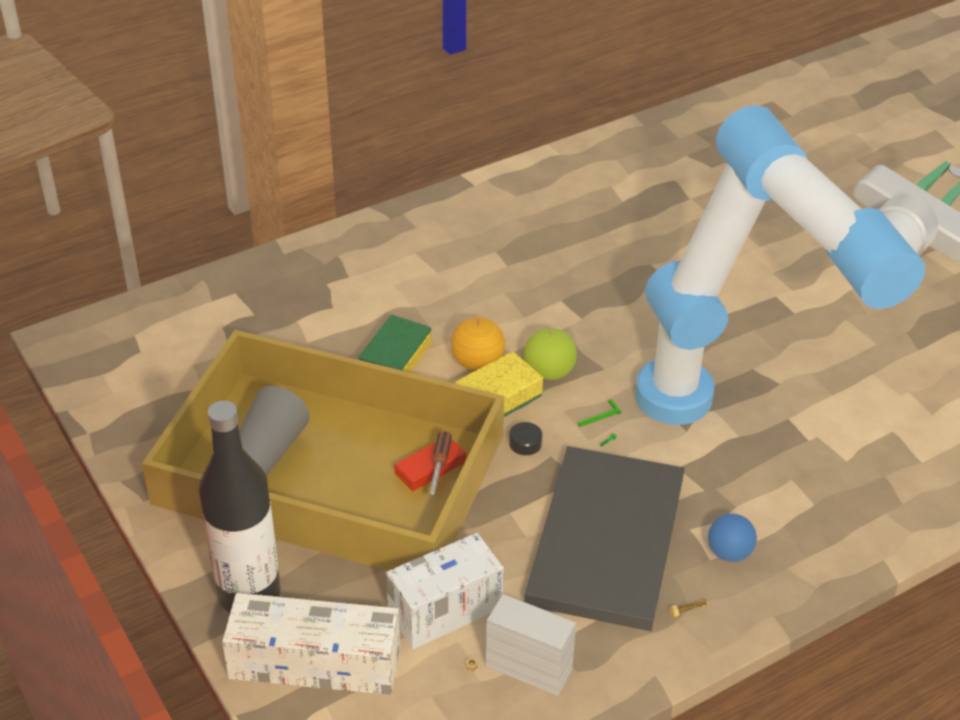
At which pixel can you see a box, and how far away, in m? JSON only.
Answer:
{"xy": [312, 643], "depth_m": 1.678}

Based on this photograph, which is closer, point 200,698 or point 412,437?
point 412,437

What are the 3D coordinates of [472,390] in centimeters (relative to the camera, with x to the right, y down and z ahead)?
(-1.0, 3.9, 196.7)

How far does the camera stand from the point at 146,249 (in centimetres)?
340.8

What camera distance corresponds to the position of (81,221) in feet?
11.415

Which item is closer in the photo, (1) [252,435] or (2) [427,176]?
(1) [252,435]

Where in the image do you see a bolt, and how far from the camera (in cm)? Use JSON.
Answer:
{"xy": [687, 607], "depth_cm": 179.8}

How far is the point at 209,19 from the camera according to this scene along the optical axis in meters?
3.156

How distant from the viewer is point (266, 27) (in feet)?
9.068

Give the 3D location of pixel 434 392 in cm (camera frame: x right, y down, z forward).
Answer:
(-5.9, 4.2, 198.7)

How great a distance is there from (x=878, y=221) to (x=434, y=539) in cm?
62.1

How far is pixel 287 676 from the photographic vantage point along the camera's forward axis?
5.616 ft

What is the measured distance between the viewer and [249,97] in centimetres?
297.3

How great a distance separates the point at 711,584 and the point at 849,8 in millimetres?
2775

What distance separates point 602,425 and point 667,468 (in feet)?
0.413

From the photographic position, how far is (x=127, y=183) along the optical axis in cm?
358.7

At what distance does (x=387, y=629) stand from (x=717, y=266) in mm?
600

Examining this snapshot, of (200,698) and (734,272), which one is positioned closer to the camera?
(734,272)

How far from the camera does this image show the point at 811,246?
7.583 ft
